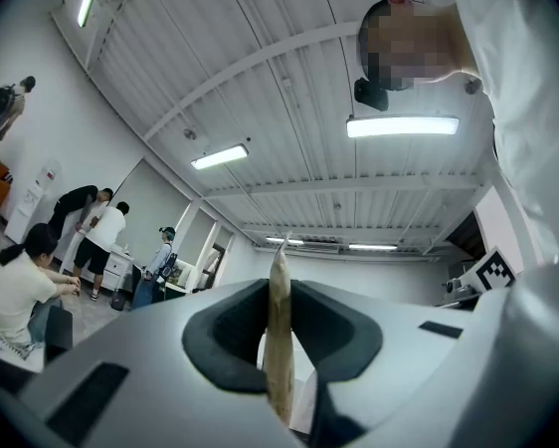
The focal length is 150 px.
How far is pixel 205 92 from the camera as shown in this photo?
1199mm

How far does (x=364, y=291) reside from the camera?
3.792 meters

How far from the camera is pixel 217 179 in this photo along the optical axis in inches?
116.53

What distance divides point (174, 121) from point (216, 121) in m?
0.824

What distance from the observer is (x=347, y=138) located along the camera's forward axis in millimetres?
1572

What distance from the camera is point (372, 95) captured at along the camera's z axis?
223 millimetres

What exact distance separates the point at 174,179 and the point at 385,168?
4.017 metres

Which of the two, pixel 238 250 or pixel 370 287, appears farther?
pixel 238 250

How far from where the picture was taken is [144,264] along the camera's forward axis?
241.3 cm

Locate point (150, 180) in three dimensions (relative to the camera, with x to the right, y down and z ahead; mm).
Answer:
(-2646, -834, 2430)

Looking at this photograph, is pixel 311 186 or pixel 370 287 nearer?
pixel 311 186

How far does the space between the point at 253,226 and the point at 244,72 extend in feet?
12.468

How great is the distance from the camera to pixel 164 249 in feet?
6.194

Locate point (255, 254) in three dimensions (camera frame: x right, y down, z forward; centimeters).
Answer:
(-79.7, 100.5, 489.3)

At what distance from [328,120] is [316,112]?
173mm

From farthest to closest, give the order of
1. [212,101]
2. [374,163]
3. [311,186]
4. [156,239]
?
[156,239], [311,186], [374,163], [212,101]

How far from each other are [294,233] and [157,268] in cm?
306.0

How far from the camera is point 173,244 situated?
291.5cm

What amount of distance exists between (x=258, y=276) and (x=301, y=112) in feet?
14.298

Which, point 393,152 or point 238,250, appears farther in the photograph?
point 238,250

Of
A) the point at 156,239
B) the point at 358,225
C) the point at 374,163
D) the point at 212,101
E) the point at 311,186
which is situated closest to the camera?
the point at 212,101

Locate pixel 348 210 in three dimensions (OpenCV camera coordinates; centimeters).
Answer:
(139.0, -25.4, 286.4)

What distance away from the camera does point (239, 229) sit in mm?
4657
